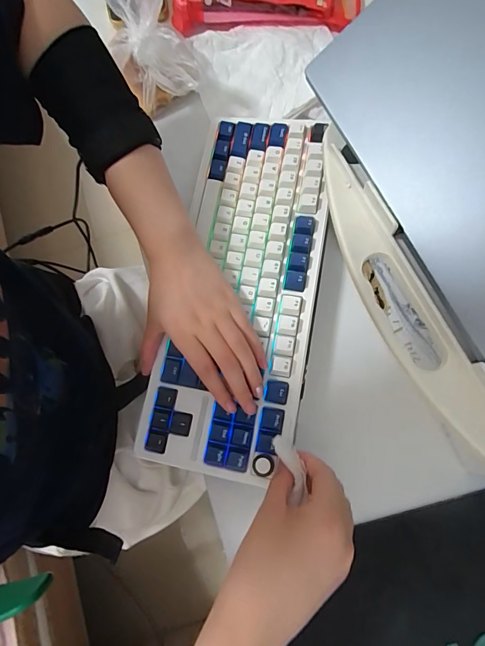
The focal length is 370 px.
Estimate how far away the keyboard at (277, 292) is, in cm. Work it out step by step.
Opposite edges: (294, 121), (206, 475)
Real span ≈ 35.0 cm
Apparent span = √((294 - 206)² + (475 - 121)²) = 365 px
Depth = focal length × real span / apparent span = 370 × 35.0 / 365 = 35.5 cm
